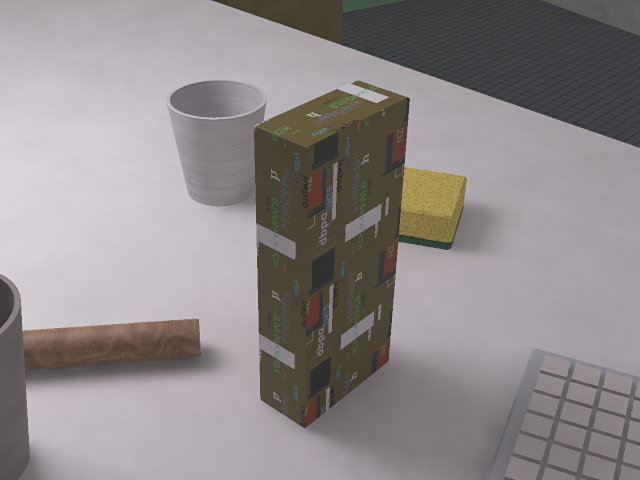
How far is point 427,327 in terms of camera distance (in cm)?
60.4

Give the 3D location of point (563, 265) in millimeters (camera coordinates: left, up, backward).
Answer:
(-188, -20, -672)

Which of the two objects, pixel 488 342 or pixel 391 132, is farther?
pixel 488 342

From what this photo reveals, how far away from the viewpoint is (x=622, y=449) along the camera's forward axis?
0.49 m

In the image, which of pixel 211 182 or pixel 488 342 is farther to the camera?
pixel 211 182

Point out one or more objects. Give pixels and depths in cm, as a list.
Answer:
- cup (217,141): 69.4 cm

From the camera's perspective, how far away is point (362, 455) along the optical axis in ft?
1.65

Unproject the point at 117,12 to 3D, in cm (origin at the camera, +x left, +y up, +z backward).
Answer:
(27.1, 30.4, -116.1)

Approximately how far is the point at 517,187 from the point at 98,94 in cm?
45.5

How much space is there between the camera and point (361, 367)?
1.788 feet

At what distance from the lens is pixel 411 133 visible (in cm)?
86.5

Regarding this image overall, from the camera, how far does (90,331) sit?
55.2cm

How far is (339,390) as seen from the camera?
534mm

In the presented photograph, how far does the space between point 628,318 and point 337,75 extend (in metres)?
0.49

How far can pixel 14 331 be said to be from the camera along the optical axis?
1.421ft

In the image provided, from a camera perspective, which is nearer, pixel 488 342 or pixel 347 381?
pixel 347 381

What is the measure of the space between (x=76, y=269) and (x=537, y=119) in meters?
0.50

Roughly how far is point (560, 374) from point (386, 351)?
0.359 ft
